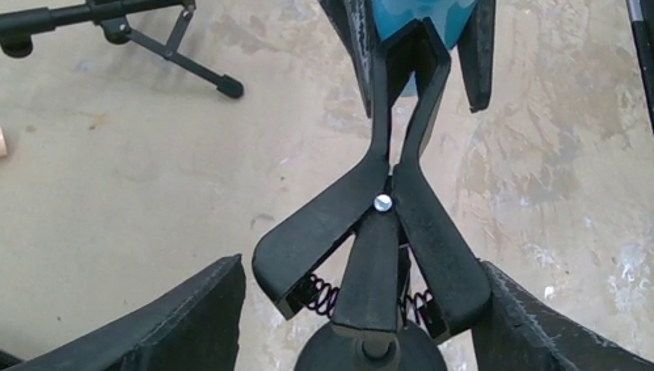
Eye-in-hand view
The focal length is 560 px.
From where this photo was taken, how far away is the spot at [625, 345] (millimeters)?

393 mm

Straight-line distance, the black tripod boom stand at [84, 8] to the spring clip at [385, 243] (millimeters)?

427 mm

Is it more than 950 mm from the camera to the spot at [67, 278]? Return a boolean.

False

Who is nearer to the camera, the black tripod boom stand at [84, 8] or the spring clip at [385, 243]?

The spring clip

